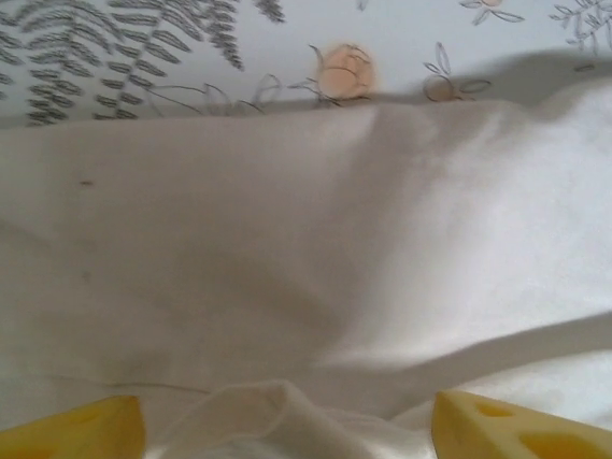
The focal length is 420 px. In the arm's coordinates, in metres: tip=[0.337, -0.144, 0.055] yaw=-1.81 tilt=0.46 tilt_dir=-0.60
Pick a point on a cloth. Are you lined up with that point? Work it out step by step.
Cloth: at (345, 263)
Spot straight below the gripper: (266, 369)
Offset right in the picture ~ 0.025 m
Offset up in the picture ~ 0.031 m
Picture right, in the arm's axes = (cos(yaw), sin(yaw)) = (cos(-1.81), sin(-1.81)) = (-0.237, -0.972)
Picture up, in the arm's axes = (-sin(yaw), cos(yaw)) = (0.972, -0.237)
Move = offset right * picture right + offset up * picture up = 0.025 * (-0.237, -0.972) + 0.031 * (0.972, -0.237) = (0.024, -0.032) m
Goal = tip + move = (0.337, -0.144) + (0.024, -0.032) = (0.361, -0.176) m
Length of the move = sqrt(0.024**2 + (-0.032)**2) = 0.040 m
Lined up (within 0.02 m)? 0.040 >= 0.02, so no
